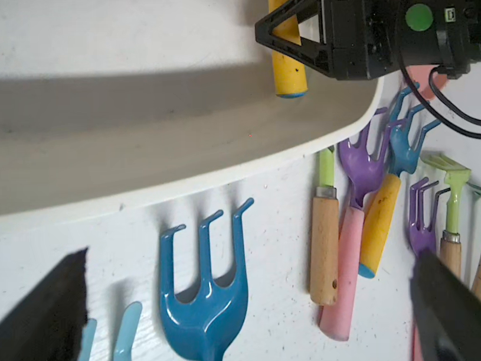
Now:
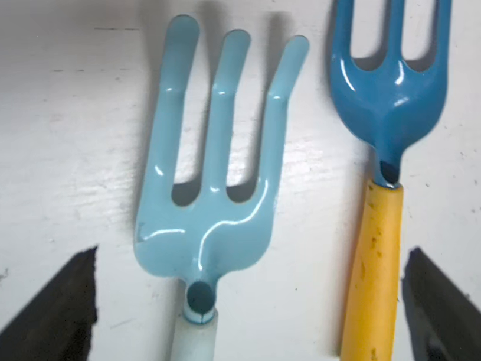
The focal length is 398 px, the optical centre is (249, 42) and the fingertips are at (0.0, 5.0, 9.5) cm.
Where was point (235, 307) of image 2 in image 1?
out of view
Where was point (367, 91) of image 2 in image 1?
[190, 318]
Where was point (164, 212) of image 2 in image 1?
out of view
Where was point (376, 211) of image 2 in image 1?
out of view
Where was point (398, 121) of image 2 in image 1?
[216, 330]
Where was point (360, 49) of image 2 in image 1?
[182, 285]
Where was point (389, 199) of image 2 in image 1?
out of view
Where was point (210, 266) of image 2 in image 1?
out of view
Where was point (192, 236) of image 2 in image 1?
out of view
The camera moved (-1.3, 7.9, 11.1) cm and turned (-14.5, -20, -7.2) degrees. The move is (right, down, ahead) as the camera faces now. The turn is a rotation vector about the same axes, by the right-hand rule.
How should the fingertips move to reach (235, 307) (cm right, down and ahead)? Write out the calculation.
In image 1: out of view, so can't triangulate
Depth ≈ 19.4 cm
Right of the camera ≈ -0.7 cm
Down from the camera ≈ 12.1 cm
From the fingertips = (right, down, depth) - fingertips = (-0.7, 12.1, 19.4) - (0.0, 5.0, 9.5) = (-0.7, 7.1, 9.9) cm
Is that point where the fingertips would close? no
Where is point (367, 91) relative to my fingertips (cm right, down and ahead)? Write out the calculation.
In image 1: (190, 318)
Lens distortion: small, but non-square pixels can throw off triangulation
Depth ≈ 19.3 cm
Right of the camera = (x - centre x) × depth / focal length = (367 - 249) × 19.3 / 398 = 5.7 cm
Down from the camera = (y - centre y) × depth / focal length = (91 - 42) × 19.3 / 398 = 2.4 cm
From the fingertips = (right, down, depth) - fingertips = (5.7, 2.4, 19.3) - (0.0, 5.0, 9.5) = (5.7, -2.6, 9.8) cm
Is that point where the fingertips would close? no
